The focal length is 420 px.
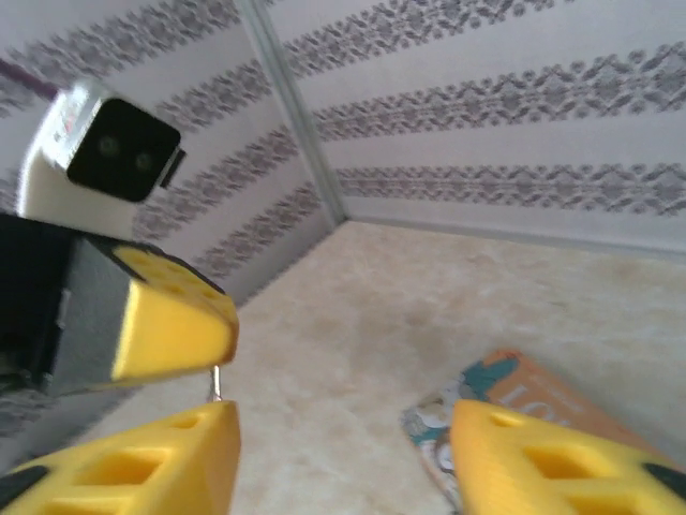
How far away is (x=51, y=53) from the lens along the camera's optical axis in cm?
61.9

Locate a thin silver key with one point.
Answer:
[217,382]

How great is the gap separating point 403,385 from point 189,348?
393 millimetres

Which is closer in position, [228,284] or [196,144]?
[196,144]

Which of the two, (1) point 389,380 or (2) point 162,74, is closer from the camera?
(1) point 389,380

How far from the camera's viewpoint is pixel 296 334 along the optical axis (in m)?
0.666

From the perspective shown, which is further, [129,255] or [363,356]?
[363,356]

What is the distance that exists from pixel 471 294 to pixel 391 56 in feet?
1.298

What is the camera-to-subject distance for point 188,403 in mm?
620

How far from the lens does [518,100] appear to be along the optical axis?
0.572m

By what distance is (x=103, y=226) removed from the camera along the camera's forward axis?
7.72 inches

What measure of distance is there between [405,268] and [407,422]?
14.23 inches

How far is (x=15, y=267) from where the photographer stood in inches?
6.06

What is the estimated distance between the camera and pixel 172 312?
0.148 meters

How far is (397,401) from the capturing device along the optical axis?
487mm

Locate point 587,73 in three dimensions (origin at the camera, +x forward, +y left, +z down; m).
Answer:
(0.497, -0.292, -0.224)

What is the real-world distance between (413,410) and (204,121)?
2.129 ft

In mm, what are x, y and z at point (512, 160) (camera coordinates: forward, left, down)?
(629, -254, -152)
